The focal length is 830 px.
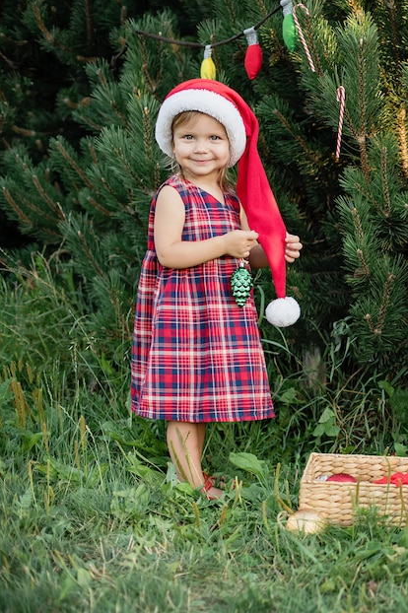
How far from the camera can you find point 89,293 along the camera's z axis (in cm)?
392

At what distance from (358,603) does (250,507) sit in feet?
2.39

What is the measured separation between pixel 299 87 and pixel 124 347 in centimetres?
134

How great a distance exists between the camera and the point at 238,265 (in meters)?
2.85

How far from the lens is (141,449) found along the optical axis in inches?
125

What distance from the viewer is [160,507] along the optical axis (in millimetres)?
2691

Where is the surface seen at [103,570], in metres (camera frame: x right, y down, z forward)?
(-0.28, 0.73, 2.29)

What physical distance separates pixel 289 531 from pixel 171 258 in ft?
3.09

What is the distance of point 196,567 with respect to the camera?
2.33 m

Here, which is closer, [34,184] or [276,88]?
[276,88]

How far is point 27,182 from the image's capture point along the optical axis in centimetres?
420

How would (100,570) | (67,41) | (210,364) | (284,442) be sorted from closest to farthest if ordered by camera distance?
(100,570)
(210,364)
(284,442)
(67,41)

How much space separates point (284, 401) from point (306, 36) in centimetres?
138

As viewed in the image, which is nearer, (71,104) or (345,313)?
(345,313)

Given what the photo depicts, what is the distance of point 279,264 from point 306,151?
569mm

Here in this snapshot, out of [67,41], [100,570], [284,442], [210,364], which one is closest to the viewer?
[100,570]

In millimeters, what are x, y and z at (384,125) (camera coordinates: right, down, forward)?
(641, -641, 2939)

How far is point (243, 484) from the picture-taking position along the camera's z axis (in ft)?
9.77

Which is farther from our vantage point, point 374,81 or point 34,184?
point 34,184

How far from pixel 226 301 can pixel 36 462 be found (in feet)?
2.85

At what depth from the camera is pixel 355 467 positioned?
288 cm

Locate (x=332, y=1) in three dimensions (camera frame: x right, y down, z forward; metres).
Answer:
(0.48, -1.14, 3.10)

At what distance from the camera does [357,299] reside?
304 cm
